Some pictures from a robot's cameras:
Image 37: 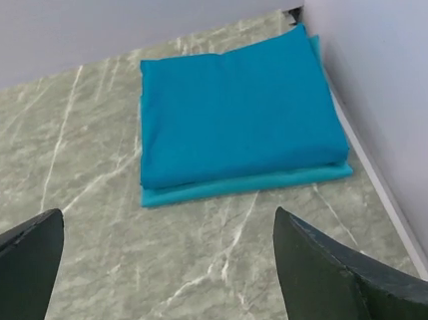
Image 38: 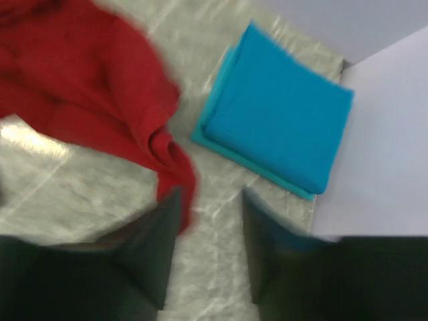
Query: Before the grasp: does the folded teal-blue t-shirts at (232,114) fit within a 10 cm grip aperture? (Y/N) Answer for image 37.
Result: N.
